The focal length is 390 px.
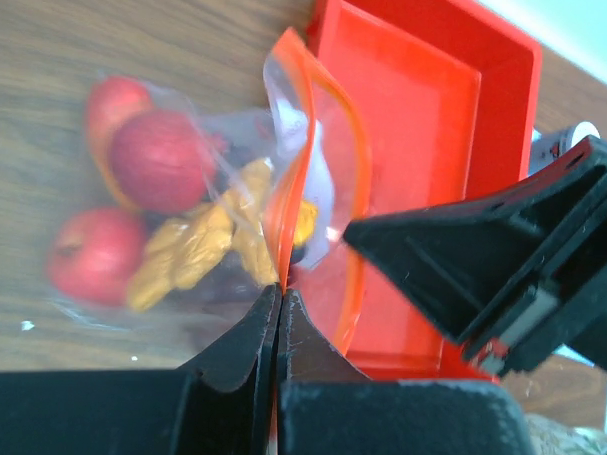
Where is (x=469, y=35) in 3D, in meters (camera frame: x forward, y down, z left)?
(0.457, -0.227, -0.196)

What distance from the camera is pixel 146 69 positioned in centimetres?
34.8

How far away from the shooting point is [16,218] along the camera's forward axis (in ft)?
1.00

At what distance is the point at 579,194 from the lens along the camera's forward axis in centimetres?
14.3

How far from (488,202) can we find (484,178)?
1.196 ft

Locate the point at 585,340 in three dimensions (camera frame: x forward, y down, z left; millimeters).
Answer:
(151, 44, -111)

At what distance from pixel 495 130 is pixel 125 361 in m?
0.49

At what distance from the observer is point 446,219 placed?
0.586 ft

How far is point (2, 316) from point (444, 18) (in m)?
0.52

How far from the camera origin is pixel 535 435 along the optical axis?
536mm

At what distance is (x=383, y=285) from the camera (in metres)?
0.46

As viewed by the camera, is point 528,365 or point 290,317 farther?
point 528,365

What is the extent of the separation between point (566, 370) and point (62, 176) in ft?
2.46

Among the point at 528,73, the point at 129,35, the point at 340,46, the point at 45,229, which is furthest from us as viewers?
the point at 528,73

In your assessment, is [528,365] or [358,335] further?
[358,335]

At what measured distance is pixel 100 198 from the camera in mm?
332

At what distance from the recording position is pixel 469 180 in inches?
20.34

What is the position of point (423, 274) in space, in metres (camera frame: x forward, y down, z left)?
(0.194, 0.023, -0.060)

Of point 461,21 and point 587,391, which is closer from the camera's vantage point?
point 461,21

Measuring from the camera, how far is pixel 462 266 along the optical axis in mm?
181

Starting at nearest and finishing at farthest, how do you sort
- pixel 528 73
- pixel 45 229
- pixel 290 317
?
pixel 290 317 < pixel 45 229 < pixel 528 73

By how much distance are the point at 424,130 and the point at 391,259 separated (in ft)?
1.09

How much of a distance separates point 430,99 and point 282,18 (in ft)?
0.69
